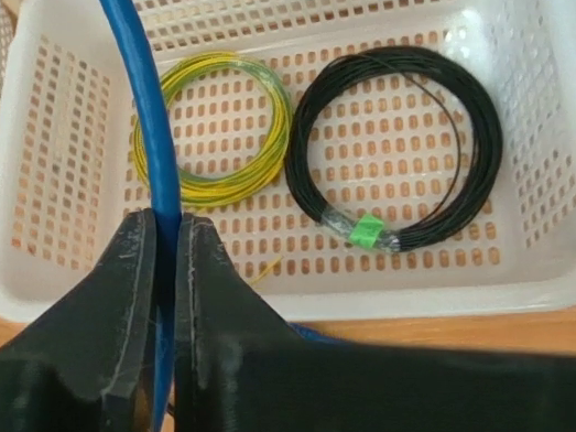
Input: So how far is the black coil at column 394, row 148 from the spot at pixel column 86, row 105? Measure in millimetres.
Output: 226 mm.
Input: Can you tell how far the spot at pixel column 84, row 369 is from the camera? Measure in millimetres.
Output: 74 mm.
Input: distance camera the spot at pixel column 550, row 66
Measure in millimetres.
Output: 394 mm.
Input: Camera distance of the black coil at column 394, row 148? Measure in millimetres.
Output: 490 mm.
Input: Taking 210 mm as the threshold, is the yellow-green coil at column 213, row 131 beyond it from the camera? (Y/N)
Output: Y.
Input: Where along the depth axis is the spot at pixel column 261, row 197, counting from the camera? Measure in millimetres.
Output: 501 mm.
